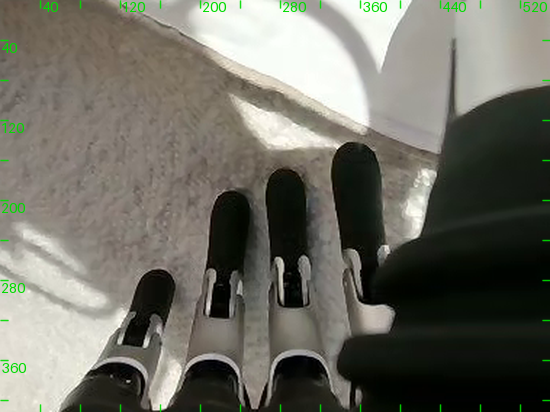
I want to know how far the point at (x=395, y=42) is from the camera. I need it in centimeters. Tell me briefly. 13.2 cm from the camera.
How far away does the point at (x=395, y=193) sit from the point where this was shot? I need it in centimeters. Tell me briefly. Around 14.8 cm.
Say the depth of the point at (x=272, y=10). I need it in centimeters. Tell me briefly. 13.3 cm from the camera.
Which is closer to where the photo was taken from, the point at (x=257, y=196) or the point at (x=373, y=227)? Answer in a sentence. The nearer one is the point at (x=373, y=227).
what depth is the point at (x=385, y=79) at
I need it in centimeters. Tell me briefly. Depth: 13.5 cm.
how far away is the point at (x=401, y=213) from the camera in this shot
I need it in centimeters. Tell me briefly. Roughly 14.9 cm.
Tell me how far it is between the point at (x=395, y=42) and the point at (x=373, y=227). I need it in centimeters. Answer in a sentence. That's roughly 5.6 cm.
